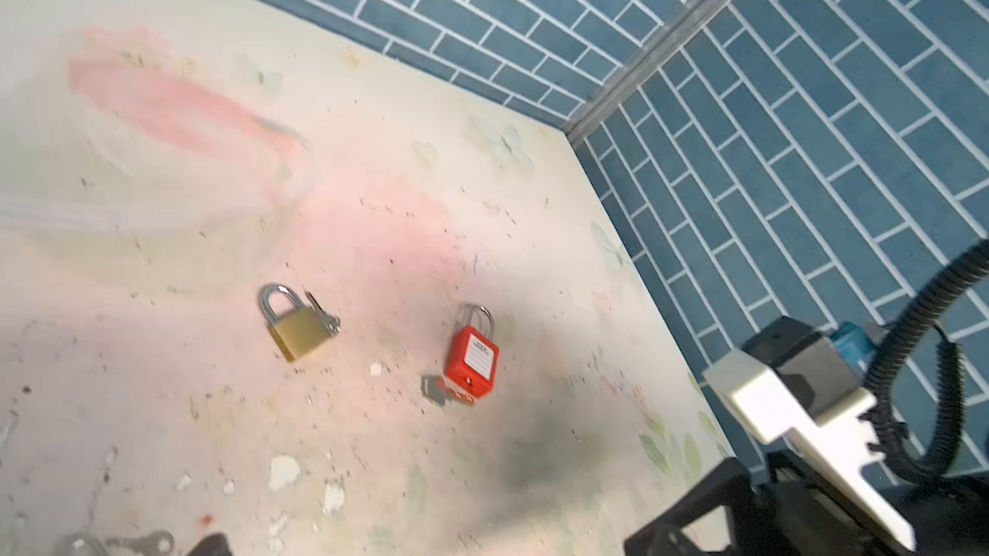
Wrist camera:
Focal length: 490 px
For the brass padlock at <307, 325> to be centred across the width of the image, it must move to the right.
Measured against the red padlock at <473, 358>, the brass padlock at <307, 325> falls to the left in the image.
